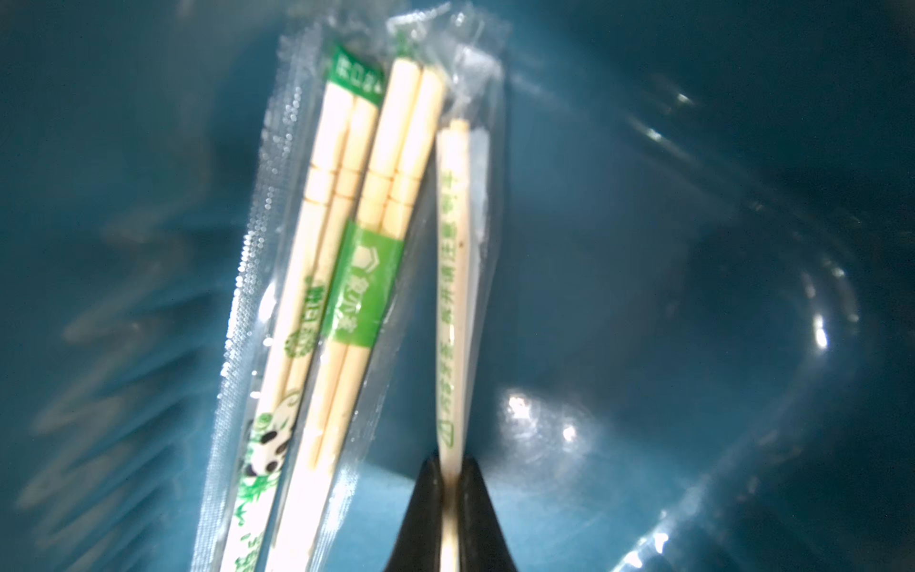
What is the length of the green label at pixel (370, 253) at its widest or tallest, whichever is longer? 2.6 cm
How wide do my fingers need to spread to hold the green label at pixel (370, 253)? 1.3 cm
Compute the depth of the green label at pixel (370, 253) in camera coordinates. 7.0 cm
